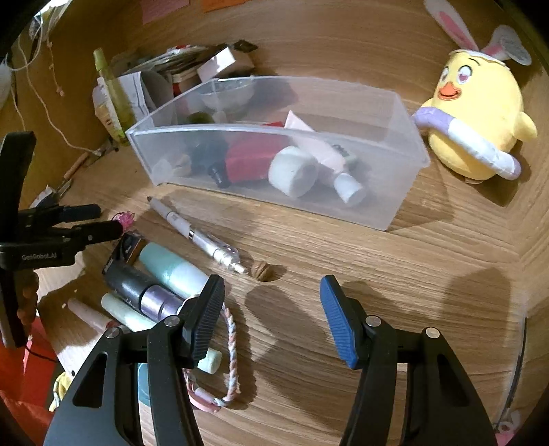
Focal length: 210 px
pixel (196, 358) distance from lens: 6.3 cm.
line length pixel (247, 405) to pixel (325, 84): 30.8 cm.
pixel (247, 405) or pixel (108, 156) in front: Pixel (247, 405).
measured distance pixel (227, 351) to pixel (138, 333): 6.3 cm.
